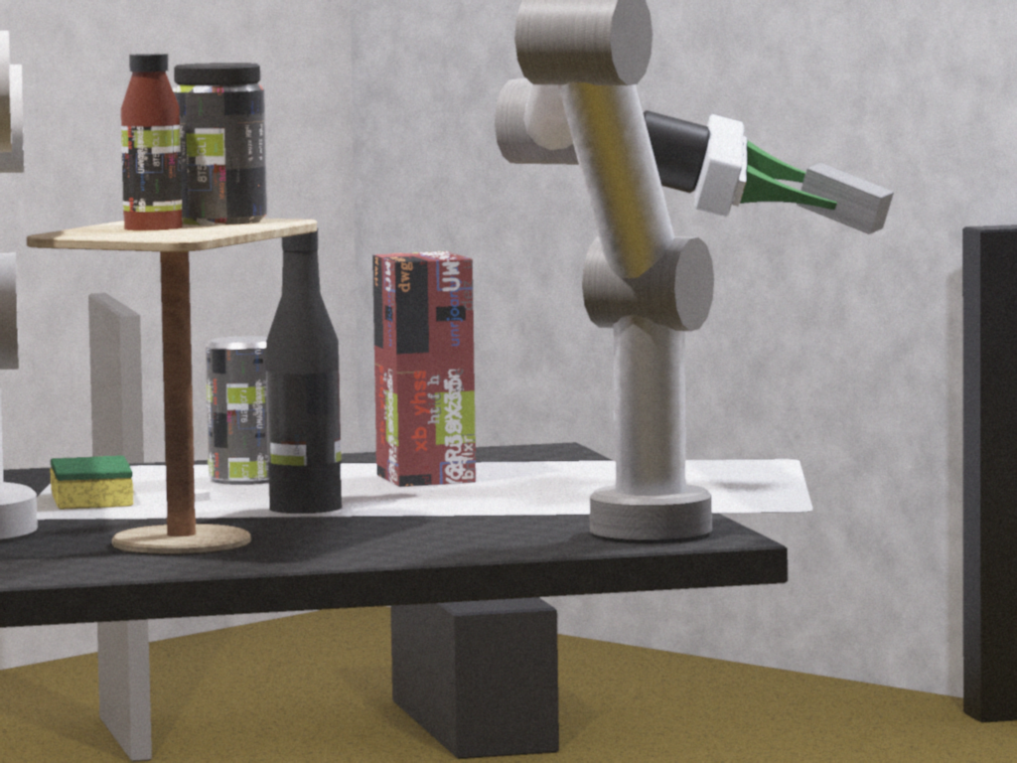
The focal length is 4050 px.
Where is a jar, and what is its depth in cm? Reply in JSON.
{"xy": [221, 143], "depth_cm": 314.1}
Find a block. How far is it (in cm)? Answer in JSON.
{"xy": [849, 198], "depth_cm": 346.1}
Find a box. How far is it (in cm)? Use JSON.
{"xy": [424, 369], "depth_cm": 344.3}
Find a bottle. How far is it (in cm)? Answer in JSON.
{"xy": [150, 147], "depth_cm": 310.3}
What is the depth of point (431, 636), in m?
6.612
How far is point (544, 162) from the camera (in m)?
3.467
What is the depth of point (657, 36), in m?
7.248
